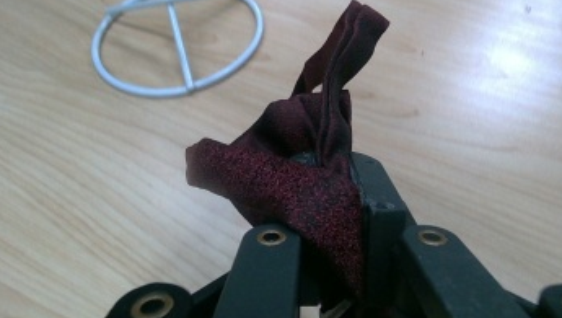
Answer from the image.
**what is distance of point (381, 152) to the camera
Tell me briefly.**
The camera sees point (381, 152) at a depth of 8.6 in.

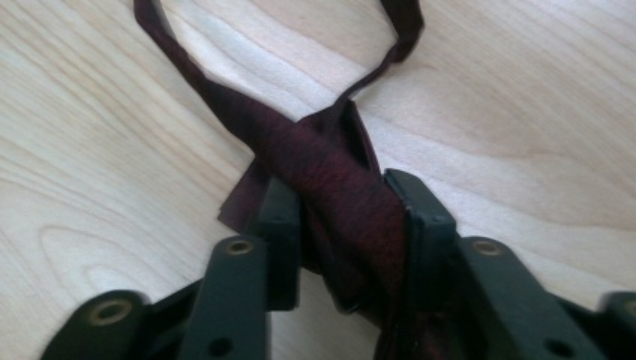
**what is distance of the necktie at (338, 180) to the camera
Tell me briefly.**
The camera sees the necktie at (338, 180) at a depth of 3.4 in.

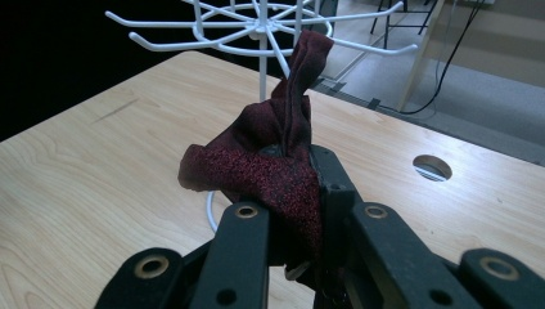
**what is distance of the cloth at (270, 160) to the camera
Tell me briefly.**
The camera sees the cloth at (270, 160) at a depth of 3.5 in.

